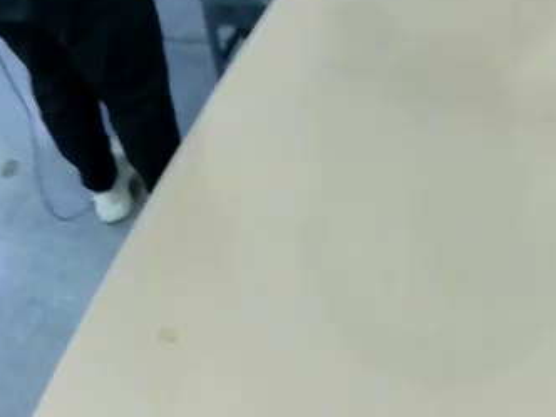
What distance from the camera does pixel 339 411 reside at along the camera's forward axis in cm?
50.6

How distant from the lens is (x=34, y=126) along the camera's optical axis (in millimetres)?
2182

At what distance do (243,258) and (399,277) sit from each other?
0.158 m

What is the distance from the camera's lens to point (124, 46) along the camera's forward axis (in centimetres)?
116.6

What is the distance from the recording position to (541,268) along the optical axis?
53.6cm

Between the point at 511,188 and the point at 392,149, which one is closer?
the point at 511,188

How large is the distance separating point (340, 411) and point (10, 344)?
1.477 meters

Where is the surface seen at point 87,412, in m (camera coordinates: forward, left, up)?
(0.555, 0.189, -0.197)

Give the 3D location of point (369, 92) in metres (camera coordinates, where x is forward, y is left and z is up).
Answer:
(0.700, -0.106, 0.137)

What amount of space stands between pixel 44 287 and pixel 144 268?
1283 mm

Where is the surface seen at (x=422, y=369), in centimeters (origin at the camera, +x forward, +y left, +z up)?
(51.1, -12.8, -14.0)

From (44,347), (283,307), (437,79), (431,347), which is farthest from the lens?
(44,347)

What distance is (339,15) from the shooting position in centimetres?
78.9

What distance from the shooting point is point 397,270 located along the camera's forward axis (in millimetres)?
569

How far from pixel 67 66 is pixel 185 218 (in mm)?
814

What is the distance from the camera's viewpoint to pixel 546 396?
47.2 centimetres

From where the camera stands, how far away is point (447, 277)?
1.815ft

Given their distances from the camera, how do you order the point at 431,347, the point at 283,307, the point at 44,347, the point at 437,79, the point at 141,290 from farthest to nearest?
the point at 44,347
the point at 437,79
the point at 141,290
the point at 283,307
the point at 431,347

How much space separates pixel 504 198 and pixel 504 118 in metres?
0.109

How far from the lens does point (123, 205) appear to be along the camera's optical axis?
1797 millimetres

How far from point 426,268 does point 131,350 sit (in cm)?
30.0

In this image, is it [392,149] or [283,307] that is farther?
[392,149]
